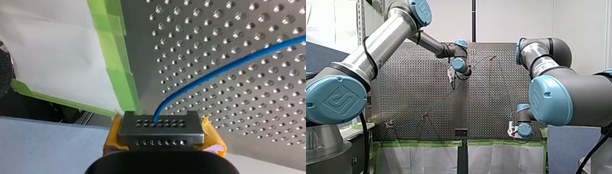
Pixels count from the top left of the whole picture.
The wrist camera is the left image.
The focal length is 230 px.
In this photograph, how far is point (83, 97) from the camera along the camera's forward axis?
0.452m

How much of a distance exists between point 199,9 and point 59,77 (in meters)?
0.307

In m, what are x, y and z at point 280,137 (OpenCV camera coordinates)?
(0.178, 0.071, 0.320)

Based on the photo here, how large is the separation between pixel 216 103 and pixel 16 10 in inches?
12.86

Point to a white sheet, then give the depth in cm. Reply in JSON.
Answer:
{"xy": [50, 44], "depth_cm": 37.5}

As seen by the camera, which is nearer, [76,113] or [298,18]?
[298,18]

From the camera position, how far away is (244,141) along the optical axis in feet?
1.169

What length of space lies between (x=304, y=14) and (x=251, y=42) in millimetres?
50

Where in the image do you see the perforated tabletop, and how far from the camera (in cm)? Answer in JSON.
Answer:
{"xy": [263, 110], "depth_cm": 29.3}

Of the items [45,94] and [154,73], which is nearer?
[154,73]

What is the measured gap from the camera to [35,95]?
539 mm

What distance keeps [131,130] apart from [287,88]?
0.216 m

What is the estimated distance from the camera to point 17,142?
1.817 feet

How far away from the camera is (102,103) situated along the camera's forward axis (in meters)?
0.441

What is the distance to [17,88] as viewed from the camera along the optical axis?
0.550m

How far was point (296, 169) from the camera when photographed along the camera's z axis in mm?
373

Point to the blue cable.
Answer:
[240, 63]

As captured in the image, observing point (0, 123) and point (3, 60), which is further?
point (0, 123)

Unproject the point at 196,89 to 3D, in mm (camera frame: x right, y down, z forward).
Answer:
(58, 3, 311)

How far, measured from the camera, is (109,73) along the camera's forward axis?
0.359 m
